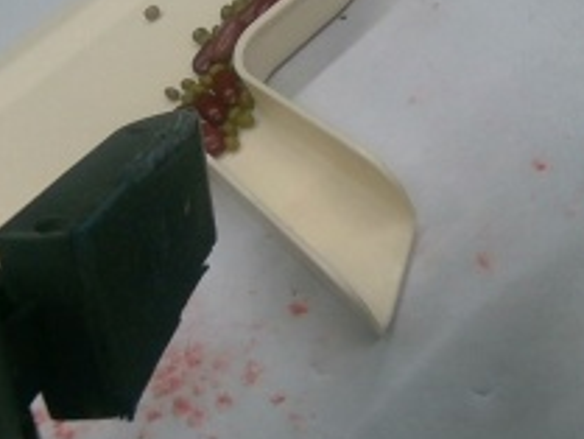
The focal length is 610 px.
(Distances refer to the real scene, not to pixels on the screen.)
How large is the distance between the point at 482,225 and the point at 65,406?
9.7cm

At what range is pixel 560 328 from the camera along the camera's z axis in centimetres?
12.4

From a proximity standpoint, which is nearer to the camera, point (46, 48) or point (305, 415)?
point (305, 415)

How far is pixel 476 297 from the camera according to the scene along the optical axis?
5.30 inches

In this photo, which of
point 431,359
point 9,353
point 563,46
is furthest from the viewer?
point 563,46

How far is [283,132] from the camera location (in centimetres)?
17.7

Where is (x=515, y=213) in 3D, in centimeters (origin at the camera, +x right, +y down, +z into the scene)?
(5.4, -0.1, 14.0)

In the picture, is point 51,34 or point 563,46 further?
point 51,34

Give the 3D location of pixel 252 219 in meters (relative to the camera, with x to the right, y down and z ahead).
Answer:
(-0.010, 0.000, 0.167)

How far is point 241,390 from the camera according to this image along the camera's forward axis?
0.15 metres

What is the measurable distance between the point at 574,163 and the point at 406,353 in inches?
2.45

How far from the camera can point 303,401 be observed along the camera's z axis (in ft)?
0.46

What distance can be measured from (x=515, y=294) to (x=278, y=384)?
58 mm

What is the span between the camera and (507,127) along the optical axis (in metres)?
0.15

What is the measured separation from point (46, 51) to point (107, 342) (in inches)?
7.33

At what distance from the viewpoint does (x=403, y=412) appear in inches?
5.09

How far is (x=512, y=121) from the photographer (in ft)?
0.50

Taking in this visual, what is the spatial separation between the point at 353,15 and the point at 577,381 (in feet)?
0.42

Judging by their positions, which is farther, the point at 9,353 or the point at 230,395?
the point at 230,395

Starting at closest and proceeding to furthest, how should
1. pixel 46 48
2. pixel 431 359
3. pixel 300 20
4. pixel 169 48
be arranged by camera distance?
pixel 431 359 < pixel 300 20 < pixel 169 48 < pixel 46 48

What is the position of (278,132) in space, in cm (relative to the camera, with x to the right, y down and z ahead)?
(-0.3, -2.5, 17.8)

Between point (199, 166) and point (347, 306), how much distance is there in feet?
0.18

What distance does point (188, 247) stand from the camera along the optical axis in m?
0.10
